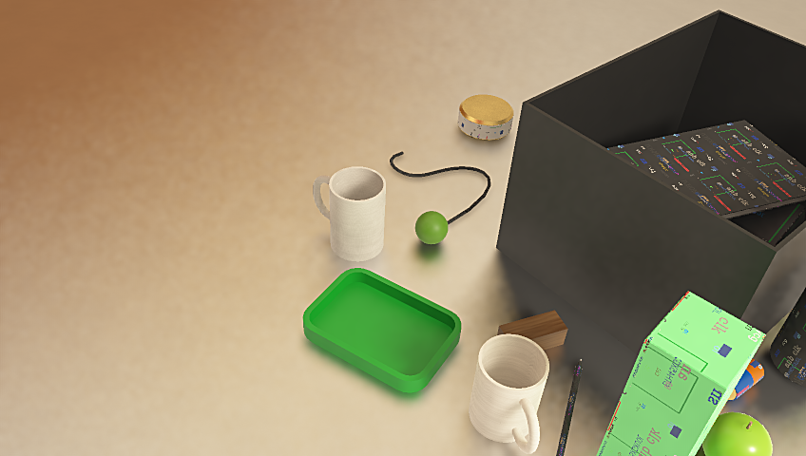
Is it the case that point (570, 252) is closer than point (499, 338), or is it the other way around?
point (499, 338)

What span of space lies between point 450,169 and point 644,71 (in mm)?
296

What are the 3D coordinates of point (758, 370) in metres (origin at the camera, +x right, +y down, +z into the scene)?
(0.384, 0.154, 0.786)

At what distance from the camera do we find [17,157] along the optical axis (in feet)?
3.41

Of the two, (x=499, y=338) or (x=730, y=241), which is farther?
(x=499, y=338)

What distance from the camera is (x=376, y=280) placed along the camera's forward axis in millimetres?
866

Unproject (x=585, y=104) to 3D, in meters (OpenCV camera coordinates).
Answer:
(0.222, -0.150, 0.887)

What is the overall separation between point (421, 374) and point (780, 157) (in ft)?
1.71

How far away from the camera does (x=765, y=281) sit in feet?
2.22

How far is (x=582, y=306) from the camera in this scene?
33.96 inches

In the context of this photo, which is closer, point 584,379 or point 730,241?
point 730,241

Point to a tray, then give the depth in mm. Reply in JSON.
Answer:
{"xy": [383, 329], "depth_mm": 830}

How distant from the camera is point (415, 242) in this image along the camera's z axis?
945mm

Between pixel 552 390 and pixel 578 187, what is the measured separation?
0.22 metres

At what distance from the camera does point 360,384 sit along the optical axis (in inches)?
30.56

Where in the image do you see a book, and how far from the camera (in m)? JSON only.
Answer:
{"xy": [722, 168], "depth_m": 0.878}

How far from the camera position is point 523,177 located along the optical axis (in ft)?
2.78

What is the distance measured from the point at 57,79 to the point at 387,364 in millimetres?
788

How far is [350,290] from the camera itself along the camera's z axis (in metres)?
0.87
